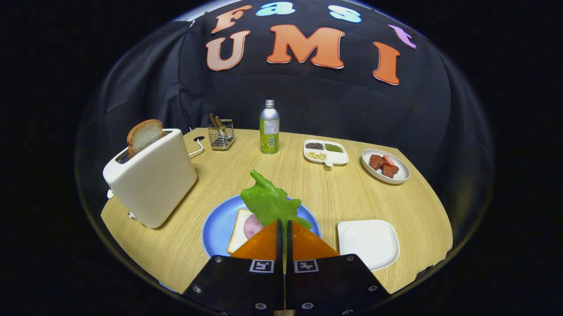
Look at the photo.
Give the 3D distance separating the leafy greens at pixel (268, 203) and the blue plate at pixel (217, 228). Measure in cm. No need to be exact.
~14 centimeters.

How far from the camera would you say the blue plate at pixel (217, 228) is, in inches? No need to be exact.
~9 inches.

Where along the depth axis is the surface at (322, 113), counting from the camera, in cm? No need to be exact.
~68 centimeters.

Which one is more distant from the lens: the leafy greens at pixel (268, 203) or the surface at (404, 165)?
The surface at (404, 165).

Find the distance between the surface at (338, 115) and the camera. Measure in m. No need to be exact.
~0.66 meters.

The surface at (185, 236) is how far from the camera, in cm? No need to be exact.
~20 centimeters.

